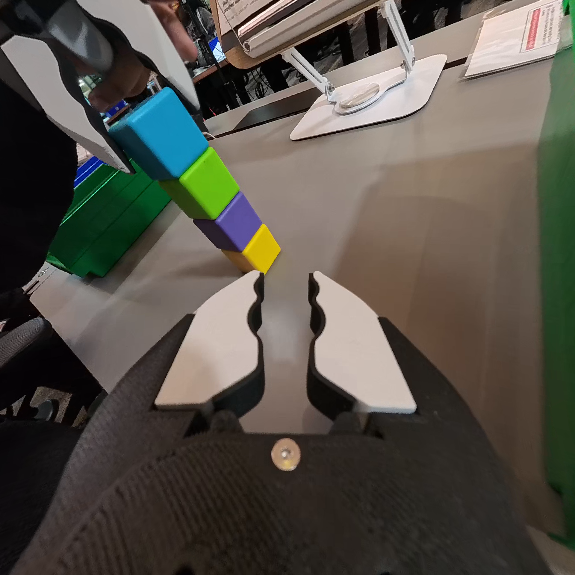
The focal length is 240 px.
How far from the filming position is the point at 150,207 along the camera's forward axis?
1.641 ft

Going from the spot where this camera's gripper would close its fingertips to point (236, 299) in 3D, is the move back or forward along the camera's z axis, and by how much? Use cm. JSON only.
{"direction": "back", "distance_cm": 4.2}

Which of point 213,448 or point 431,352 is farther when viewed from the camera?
point 431,352

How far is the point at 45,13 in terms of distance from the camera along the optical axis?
156 millimetres

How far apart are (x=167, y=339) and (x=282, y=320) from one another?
5.84 inches

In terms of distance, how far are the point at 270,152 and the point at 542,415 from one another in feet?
1.606

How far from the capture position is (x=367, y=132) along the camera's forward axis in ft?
1.140

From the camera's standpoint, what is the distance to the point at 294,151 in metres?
0.415

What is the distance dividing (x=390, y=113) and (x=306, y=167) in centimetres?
13.6

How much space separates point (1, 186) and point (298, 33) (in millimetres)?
370

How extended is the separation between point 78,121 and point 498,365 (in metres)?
0.308

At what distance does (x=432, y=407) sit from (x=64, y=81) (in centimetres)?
26.5

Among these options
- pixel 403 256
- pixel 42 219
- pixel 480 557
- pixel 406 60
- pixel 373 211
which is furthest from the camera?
pixel 406 60

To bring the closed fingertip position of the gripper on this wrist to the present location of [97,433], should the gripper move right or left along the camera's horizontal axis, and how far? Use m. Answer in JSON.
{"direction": "left", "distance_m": 0.044}

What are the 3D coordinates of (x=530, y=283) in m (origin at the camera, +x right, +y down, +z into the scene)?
(0.158, -0.003, 0.157)

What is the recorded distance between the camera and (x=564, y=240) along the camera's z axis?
13.1cm

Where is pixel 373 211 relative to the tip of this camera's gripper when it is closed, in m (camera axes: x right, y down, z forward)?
(0.091, -0.073, 0.108)

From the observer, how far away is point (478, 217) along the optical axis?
19.9 cm

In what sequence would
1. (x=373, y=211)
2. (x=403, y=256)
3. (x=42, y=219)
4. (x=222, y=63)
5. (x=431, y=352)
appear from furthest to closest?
(x=222, y=63), (x=42, y=219), (x=373, y=211), (x=403, y=256), (x=431, y=352)

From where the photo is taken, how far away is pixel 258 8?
0.301 meters

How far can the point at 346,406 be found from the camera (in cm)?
6.7

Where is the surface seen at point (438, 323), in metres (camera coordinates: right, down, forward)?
(0.105, 0.025, 0.167)

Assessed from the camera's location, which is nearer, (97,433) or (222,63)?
(97,433)

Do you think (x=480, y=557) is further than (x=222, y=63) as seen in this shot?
No

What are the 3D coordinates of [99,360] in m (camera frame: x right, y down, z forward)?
(-0.245, 0.095, 0.314)

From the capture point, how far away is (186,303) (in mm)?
303

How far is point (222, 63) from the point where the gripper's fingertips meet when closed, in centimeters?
227.8
